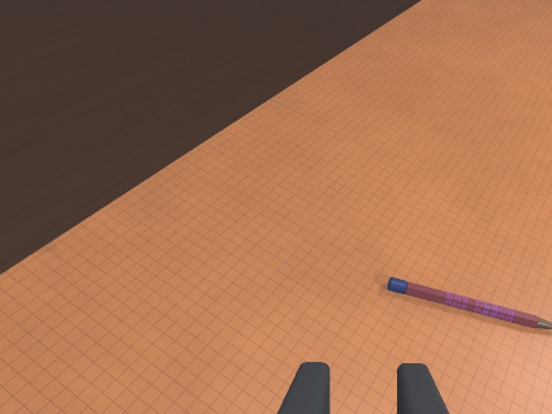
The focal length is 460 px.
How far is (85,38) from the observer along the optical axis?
6.508ft

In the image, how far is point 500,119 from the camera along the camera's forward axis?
439 millimetres

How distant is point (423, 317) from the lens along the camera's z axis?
0.921ft

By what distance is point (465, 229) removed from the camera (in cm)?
33.3

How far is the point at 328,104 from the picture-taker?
1.434 ft

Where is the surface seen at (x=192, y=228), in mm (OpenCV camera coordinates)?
(-54, 14, 325)

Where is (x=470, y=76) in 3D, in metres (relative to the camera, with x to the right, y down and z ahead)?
(0.225, -0.151, 0.495)

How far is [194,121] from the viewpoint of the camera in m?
1.647

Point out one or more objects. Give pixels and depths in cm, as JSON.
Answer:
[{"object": "pencil", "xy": [470, 305], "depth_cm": 27.8}]

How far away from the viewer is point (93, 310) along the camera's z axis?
0.282 metres

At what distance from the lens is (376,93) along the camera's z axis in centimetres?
45.7
